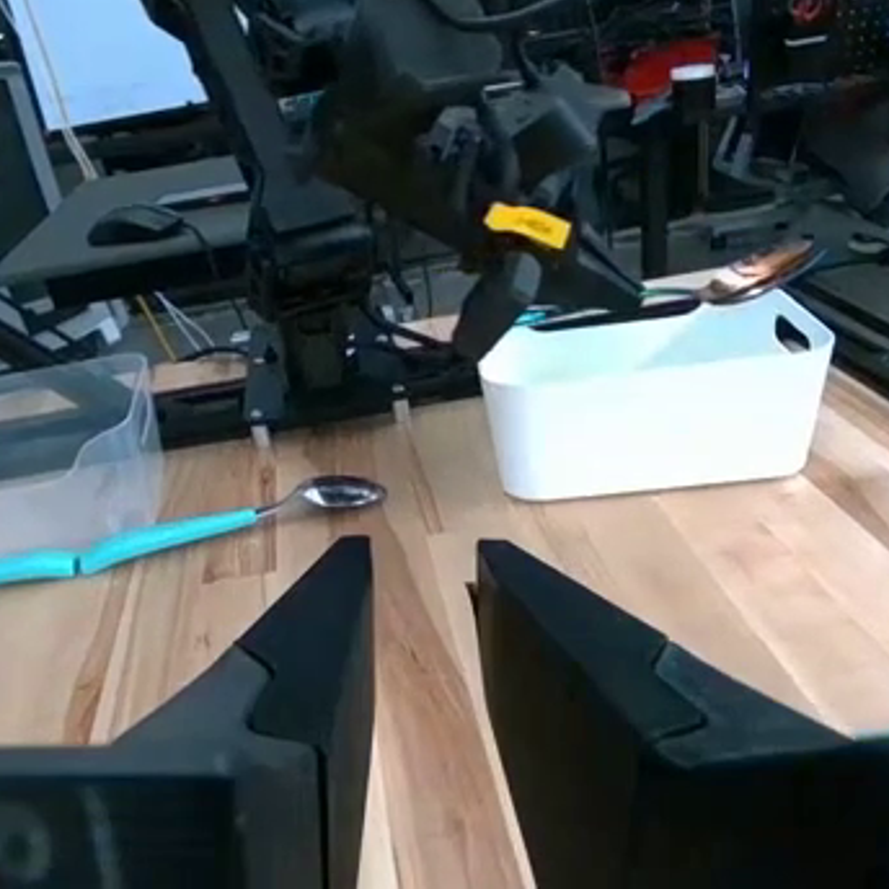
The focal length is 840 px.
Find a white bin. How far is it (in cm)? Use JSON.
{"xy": [668, 401], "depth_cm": 46.1}
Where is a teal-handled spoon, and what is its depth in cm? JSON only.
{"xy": [334, 492], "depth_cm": 53.8}
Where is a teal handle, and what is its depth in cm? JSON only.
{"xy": [169, 536], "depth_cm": 51.1}
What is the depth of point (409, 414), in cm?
63.2
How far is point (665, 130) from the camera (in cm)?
226.4
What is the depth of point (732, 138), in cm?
319.8
